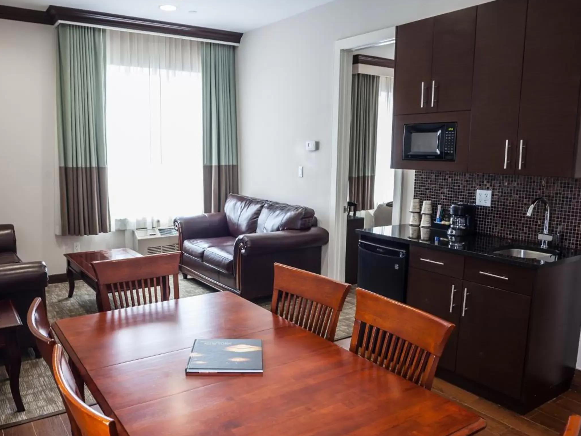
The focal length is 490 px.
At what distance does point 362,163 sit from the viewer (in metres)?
5.79

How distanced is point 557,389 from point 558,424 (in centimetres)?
36

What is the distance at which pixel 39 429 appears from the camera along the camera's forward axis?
8.29ft

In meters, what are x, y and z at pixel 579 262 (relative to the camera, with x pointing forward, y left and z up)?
(2.98, -1.70, -0.26)

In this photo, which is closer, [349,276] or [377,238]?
[377,238]

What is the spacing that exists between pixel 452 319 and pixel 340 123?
2284 mm

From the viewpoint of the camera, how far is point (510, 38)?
299 cm

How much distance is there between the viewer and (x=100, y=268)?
2283 mm

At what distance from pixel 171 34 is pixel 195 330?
4.56m

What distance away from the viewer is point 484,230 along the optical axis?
11.7 feet

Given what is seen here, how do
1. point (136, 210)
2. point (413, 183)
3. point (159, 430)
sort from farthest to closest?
point (136, 210), point (413, 183), point (159, 430)

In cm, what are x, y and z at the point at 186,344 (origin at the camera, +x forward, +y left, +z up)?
(178, 39, -47)

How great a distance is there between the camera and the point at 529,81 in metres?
2.91

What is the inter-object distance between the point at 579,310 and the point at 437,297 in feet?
2.71

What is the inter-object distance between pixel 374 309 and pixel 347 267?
3.15 meters

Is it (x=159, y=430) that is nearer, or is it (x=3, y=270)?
(x=159, y=430)

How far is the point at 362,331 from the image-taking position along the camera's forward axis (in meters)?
2.22

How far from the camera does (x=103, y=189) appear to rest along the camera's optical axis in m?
5.38

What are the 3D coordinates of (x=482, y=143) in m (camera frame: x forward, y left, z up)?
(3.16, -1.20, 0.47)

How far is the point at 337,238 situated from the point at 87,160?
9.29 feet

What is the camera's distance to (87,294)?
191 inches

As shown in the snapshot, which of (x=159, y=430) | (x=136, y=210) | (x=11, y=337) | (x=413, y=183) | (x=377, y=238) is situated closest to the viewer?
(x=159, y=430)
